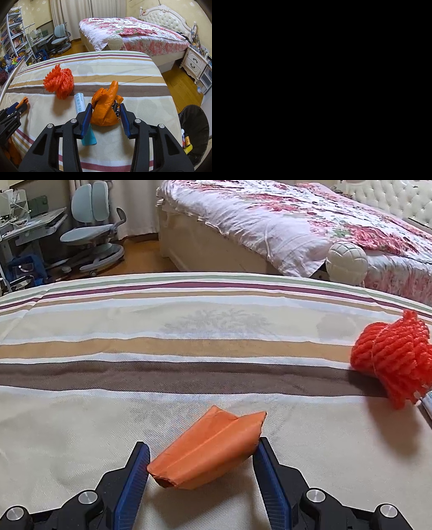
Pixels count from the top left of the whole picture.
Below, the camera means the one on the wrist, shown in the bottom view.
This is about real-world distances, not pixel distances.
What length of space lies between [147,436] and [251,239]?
623 millimetres

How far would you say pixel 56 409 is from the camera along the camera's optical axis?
0.151m

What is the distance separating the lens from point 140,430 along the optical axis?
0.144 m

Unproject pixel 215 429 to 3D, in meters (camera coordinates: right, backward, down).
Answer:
(0.000, -0.118, 0.035)

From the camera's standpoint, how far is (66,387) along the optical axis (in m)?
0.167

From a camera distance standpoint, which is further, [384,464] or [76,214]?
[76,214]

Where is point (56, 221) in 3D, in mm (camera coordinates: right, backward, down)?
(-1236, -1573, -1123)

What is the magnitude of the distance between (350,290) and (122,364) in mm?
288

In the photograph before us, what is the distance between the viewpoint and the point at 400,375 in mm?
140

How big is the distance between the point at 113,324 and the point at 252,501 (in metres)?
0.193

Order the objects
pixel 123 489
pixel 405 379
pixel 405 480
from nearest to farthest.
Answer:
pixel 123 489 < pixel 405 480 < pixel 405 379

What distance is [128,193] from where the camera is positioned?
6.877 feet

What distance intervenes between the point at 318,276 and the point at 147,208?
7.883 ft

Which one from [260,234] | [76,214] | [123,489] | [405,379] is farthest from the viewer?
[76,214]

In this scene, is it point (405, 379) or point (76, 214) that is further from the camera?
point (76, 214)

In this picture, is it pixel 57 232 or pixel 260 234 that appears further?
pixel 57 232

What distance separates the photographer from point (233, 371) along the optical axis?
183 millimetres

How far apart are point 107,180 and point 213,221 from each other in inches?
69.33

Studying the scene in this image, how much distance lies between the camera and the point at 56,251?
6.758 ft

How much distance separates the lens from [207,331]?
21.9 centimetres

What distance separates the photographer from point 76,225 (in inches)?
77.76

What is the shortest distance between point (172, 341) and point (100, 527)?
6.42 inches

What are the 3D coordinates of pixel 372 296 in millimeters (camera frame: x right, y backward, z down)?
(211, -297, -85)
